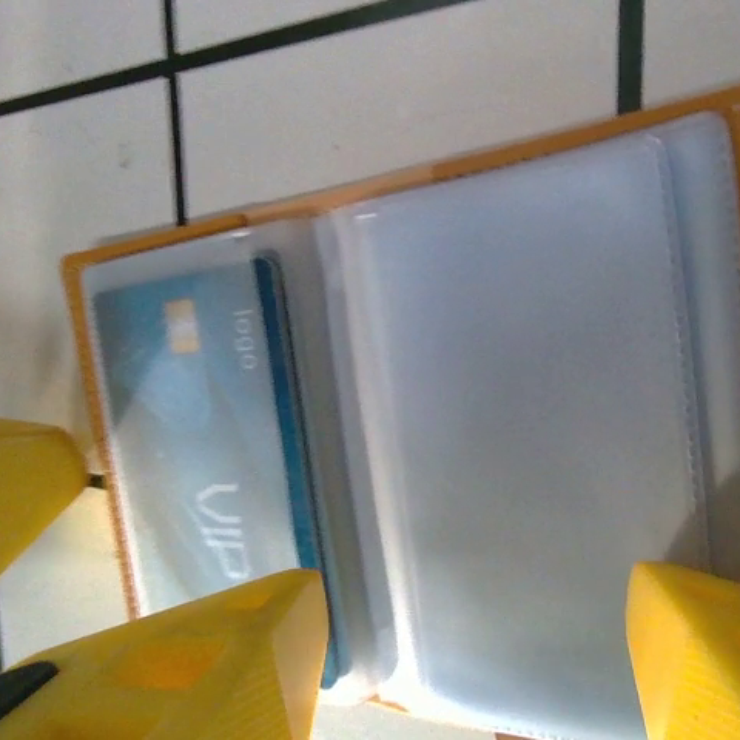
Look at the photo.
In standard pixel coordinates, does the blue credit card at 205,415 have a larger x-coordinate than the wallet at 528,369?
A. no B. yes
Answer: A.
If the camera were level and pointing due south, would the blue credit card at 205,415 be toward the west or east?
A. west B. east
Answer: B.
